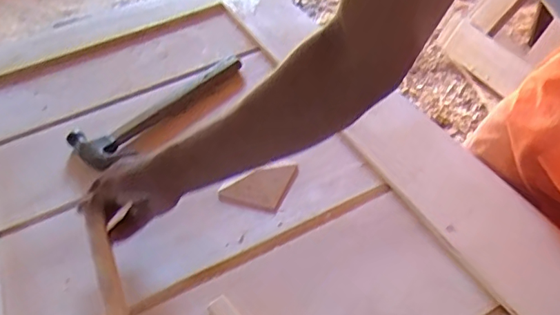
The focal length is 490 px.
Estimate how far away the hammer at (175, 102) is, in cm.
83.1
